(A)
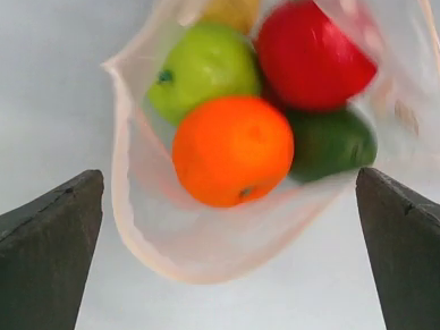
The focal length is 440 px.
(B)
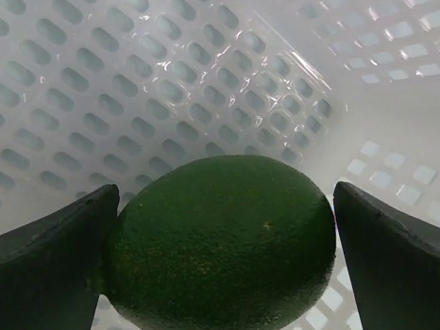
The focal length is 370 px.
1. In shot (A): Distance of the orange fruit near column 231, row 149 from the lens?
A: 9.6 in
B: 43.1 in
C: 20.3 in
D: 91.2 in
A
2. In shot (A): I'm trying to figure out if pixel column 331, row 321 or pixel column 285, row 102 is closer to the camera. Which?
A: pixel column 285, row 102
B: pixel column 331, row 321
A
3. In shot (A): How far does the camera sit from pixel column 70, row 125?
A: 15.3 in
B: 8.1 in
A
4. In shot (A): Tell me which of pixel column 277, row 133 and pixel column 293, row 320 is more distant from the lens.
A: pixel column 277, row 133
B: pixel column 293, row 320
B
